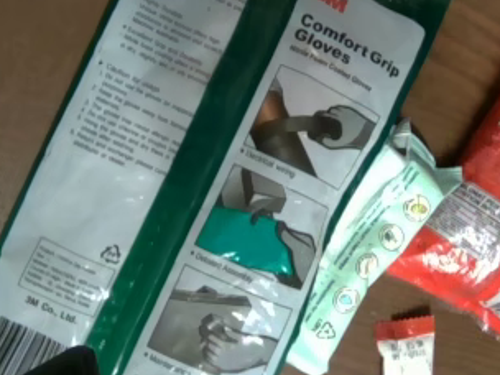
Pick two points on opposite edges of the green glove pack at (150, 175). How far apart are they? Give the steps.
Physical span ≈ 12.7 cm
Endpoints: (52, 128), (319, 256)
Apparent span = sqrt((319 - 52)^2 + (256 - 128)^2) = 296 px
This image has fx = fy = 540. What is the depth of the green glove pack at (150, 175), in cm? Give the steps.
Distance = focal length * physical span / apparent span = 540 * 12.7 / 296 = 23.2 cm
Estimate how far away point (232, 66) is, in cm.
23.1
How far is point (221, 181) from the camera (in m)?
0.229
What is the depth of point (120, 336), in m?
0.226
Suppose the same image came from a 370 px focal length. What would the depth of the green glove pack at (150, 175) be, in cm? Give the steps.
Distance = focal length * physical span / apparent span = 370 * 12.7 / 296 = 15.9 cm
